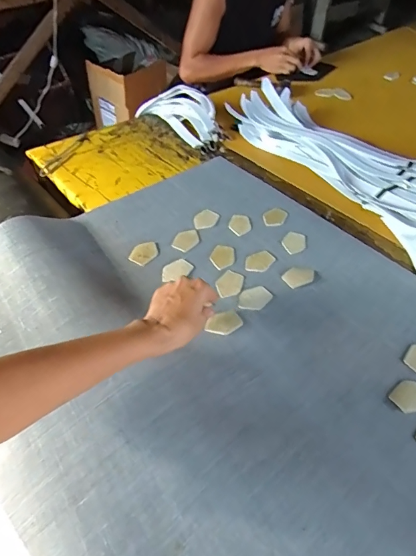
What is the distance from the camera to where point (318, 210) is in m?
0.799

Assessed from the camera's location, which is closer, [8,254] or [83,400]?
[83,400]

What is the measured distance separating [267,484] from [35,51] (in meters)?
2.659

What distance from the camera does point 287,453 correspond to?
450 millimetres

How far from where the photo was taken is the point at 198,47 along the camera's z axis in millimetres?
1349

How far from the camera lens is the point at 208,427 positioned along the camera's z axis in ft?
1.494

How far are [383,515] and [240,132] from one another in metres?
0.820

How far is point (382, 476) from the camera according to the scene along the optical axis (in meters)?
0.451

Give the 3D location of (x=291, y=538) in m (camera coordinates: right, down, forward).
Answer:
(0.083, 0.257, 0.398)

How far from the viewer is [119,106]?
2.526m

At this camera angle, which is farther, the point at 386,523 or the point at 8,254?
the point at 8,254

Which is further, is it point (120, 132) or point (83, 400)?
point (120, 132)

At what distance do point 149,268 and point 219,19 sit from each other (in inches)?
41.84

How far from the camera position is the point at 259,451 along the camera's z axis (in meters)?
0.446

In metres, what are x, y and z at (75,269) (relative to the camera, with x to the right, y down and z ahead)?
(-0.194, -0.012, 0.591)

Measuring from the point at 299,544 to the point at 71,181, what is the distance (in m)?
0.721

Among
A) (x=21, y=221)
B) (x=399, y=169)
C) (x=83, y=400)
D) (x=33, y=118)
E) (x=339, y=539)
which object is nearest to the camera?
(x=339, y=539)

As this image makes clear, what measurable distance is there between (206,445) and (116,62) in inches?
107.37

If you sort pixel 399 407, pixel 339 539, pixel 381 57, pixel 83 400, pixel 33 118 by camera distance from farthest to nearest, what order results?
pixel 33 118, pixel 381 57, pixel 399 407, pixel 83 400, pixel 339 539

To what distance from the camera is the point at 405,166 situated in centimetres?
85.0

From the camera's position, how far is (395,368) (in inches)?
21.59

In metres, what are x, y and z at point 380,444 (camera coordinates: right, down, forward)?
(0.203, 0.196, 0.476)

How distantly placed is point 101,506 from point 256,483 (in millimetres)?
159
